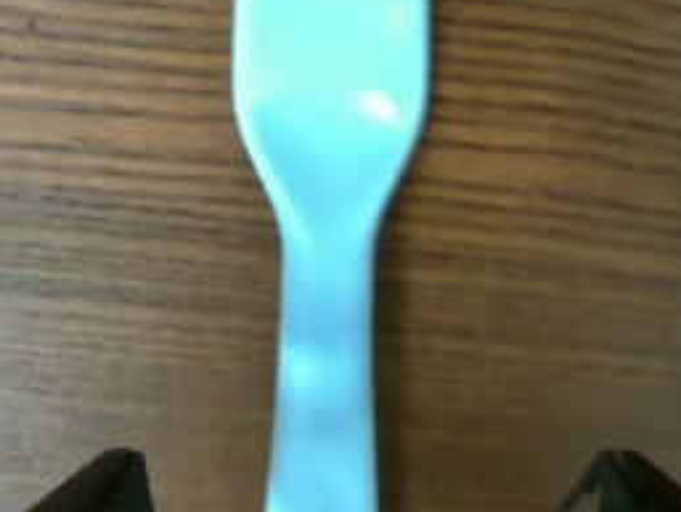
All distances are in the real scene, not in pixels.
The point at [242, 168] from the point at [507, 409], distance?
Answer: They're about 0.057 m apart.
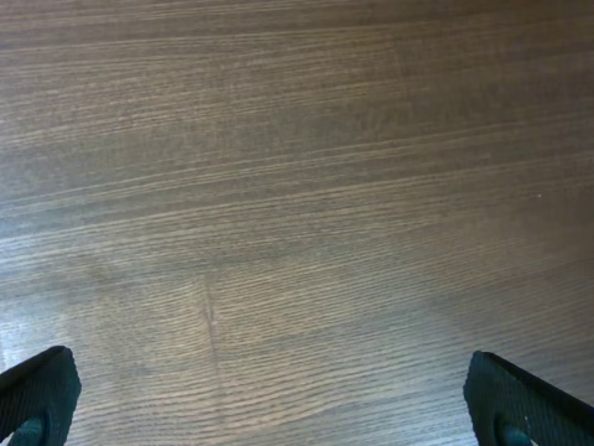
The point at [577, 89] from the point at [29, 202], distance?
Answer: They're about 0.408 m apart.
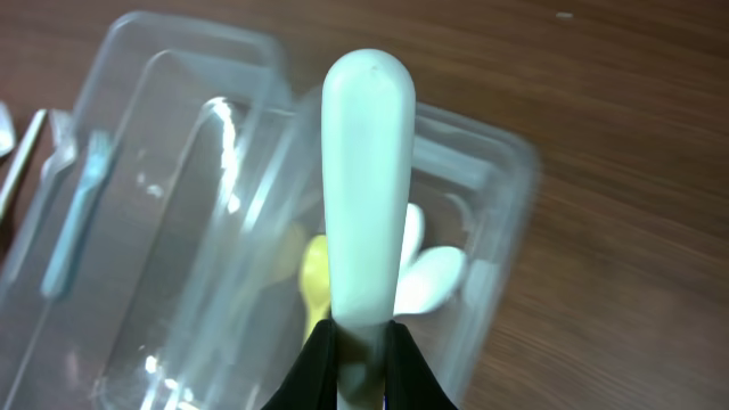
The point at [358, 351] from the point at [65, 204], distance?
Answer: They're about 0.381 m apart.
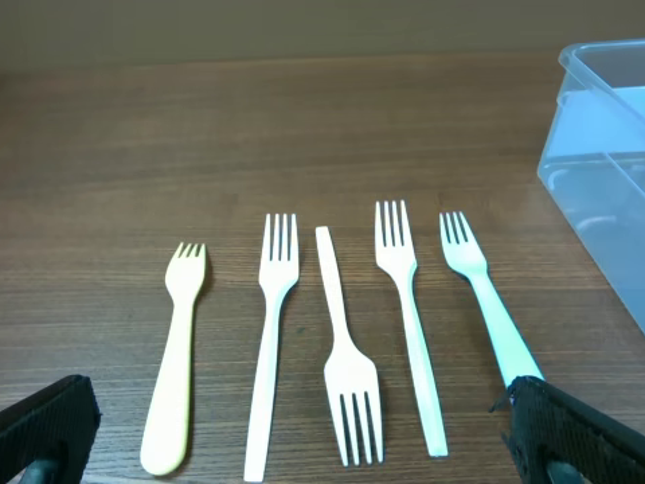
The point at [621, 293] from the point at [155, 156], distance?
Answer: They're about 0.387 m apart.
